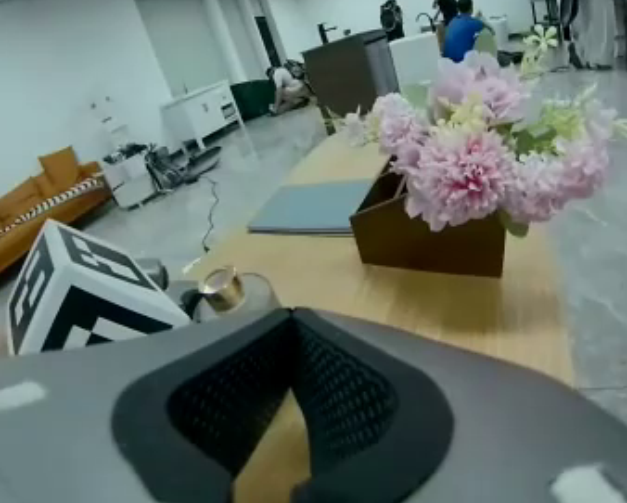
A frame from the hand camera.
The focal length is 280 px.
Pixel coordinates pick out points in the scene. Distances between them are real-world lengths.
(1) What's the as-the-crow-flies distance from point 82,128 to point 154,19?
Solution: 2.08 metres.
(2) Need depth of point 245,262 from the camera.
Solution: 0.43 metres.
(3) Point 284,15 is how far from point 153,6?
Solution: 2.84 metres.
